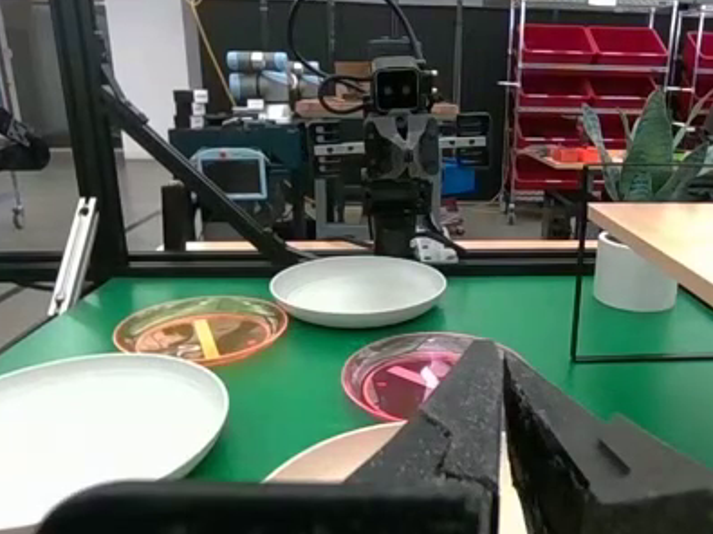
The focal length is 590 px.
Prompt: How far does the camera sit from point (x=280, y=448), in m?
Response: 0.409 m.

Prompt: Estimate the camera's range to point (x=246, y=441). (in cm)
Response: 41.8 cm.

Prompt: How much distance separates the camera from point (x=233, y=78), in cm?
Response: 273.2 cm.

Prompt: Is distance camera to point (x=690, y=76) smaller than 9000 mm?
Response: Yes.

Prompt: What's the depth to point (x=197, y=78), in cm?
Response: 415.0 cm.

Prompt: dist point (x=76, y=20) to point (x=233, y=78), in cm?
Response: 215.4 cm.

